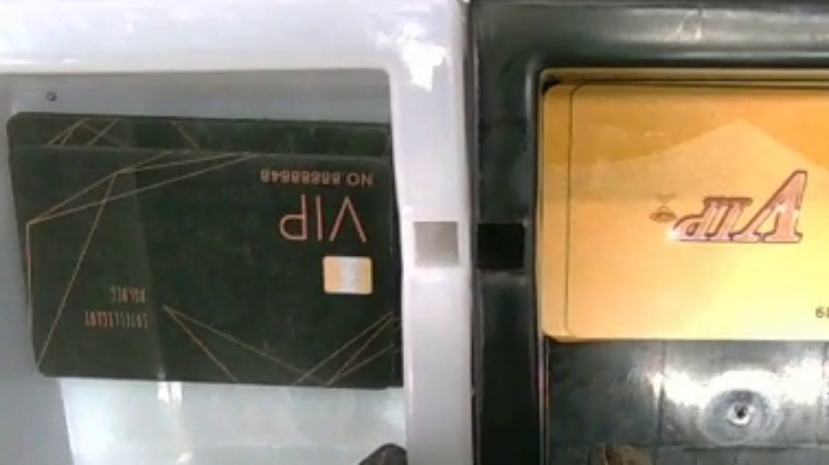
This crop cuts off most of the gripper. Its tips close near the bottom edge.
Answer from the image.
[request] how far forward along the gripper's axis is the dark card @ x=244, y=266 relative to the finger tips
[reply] 2.5 in
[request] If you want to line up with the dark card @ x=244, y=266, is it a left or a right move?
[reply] Left
